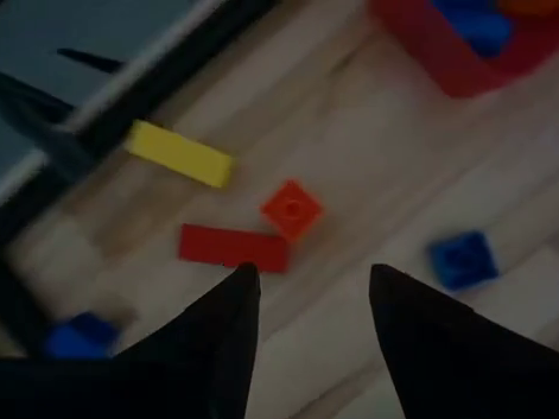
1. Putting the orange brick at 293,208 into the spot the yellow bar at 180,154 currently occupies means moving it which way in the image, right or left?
left
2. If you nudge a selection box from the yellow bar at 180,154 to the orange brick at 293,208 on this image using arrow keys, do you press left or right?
right
